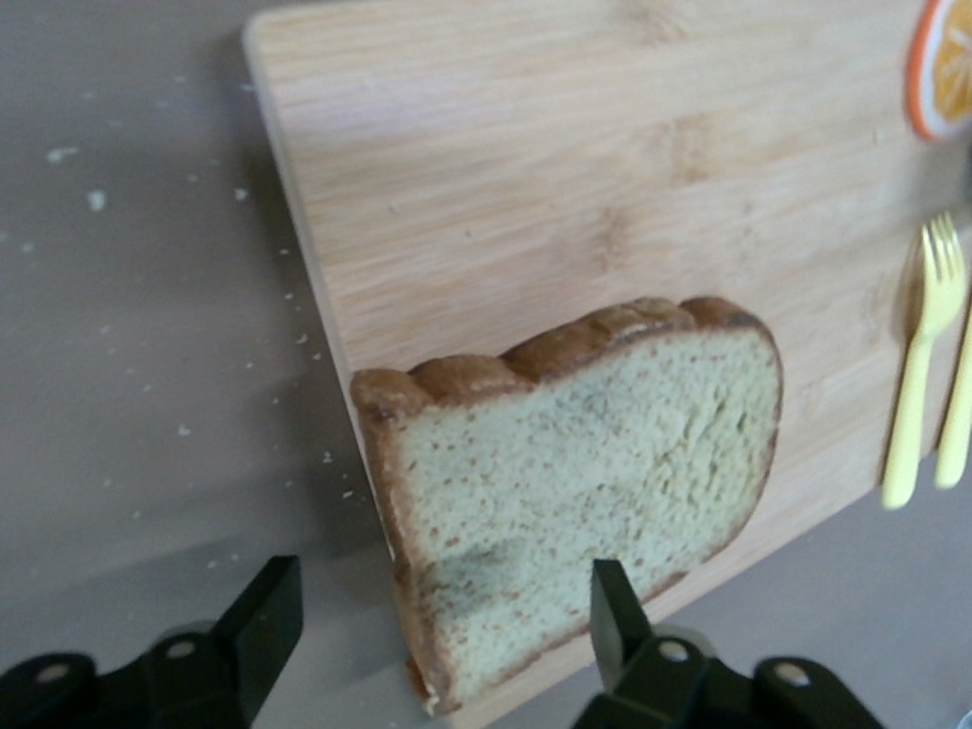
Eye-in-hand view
With a tolerance of 2 in, is the gripper pointed at the pale wooden cutting board at <609, 181>? Yes or no?

No

